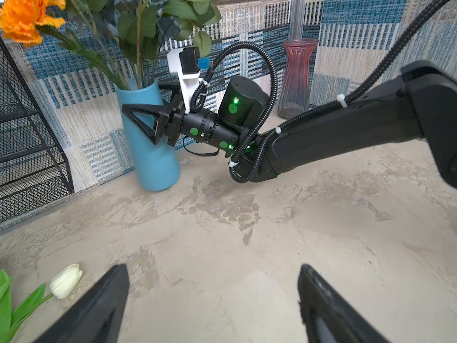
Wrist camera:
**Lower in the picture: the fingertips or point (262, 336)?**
point (262, 336)

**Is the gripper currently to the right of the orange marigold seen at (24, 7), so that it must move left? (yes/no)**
yes

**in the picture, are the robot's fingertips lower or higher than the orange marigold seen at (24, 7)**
lower

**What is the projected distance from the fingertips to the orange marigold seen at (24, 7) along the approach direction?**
220 mm

